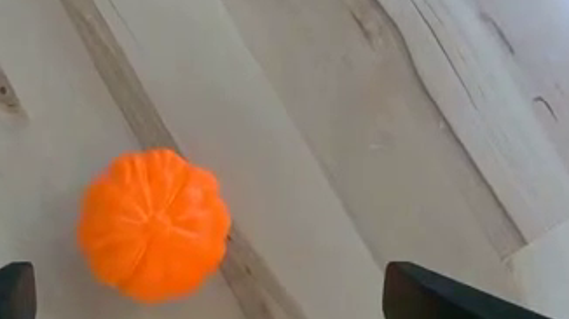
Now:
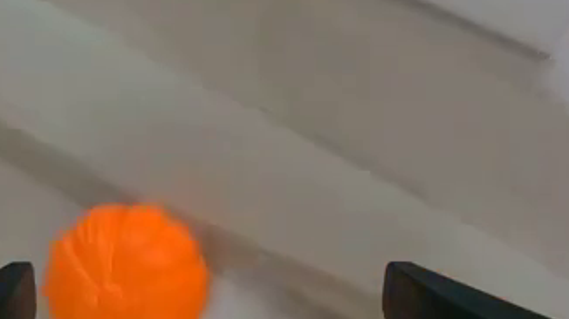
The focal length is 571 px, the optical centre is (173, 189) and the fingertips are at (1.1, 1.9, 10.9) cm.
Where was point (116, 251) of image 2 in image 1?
[178, 193]
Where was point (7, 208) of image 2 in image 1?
[75, 109]
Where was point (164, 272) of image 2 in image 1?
[202, 233]
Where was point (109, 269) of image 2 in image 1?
[167, 203]
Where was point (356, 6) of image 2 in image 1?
[425, 128]
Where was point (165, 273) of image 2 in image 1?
[202, 234]
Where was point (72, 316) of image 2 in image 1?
[113, 221]
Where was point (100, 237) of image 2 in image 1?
[170, 175]
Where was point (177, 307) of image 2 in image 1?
[197, 263]
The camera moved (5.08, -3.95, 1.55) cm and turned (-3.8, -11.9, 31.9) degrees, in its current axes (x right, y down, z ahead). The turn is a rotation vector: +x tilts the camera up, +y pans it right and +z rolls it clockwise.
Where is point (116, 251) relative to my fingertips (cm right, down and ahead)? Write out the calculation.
Match in image 1: (178, 193)
Lens distortion: small
With the camera's turn undone = (178, 193) rotated by (3.8, 11.9, -31.9) degrees = (283, 120)
Disparity in x = 283 - 116 = 167 px
Pixels from centre = 283 - 173 = 110 px
Depth = (focal length * move right - pixels from centre * move ahead) / disparity = (571 * 5.08 - 110 * 1.55) / 167 = (2900.68 - 170.5) / 167 = 2730.18 / 167 = 16.3 cm
Right of the camera = (x - centre x) * depth / focal length = (116 - 173) * 16.3 / 571 = -1.6 cm
Down from the camera = (y - centre y) * depth / focal length = (251 - 189) * 16.3 / 571 = 1.8 cm
From the fingertips = (right, down, depth) - fingertips = (-1.6, 1.8, 16.3) - (1.1, 1.9, 10.9) = (-2.7, -0.1, 5.4) cm
Between the fingers? no
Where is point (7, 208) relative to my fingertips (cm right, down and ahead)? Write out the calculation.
Match in image 1: (75, 109)
Lens distortion: small
With the camera's turn undone = (75, 109) rotated by (3.8, 11.9, -31.9) degrees = (151, 105)
Disparity in x = 151 - 7 = 144 px
Pixels from centre = 151 - 173 = -22 px
Depth = (focal length * move right - pixels from centre * move ahead) / disparity = (571 * 5.08 - (-22) * 1.55) / 144 = (2900.68 - (-34.1)) / 144 = 2934.78 / 144 = 20.4 cm
Right of the camera = (x - centre x) * depth / focal length = (7 - 173) * 20.4 / 571 = -5.9 cm
Down from the camera = (y - centre y) * depth / focal length = (208 - 189) * 20.4 / 571 = 0.7 cm
From the fingertips = (right, down, depth) - fingertips = (-5.9, 0.7, 20.4) - (1.1, 1.9, 10.9) = (-7.0, -1.2, 9.5) cm
Between the fingers? no
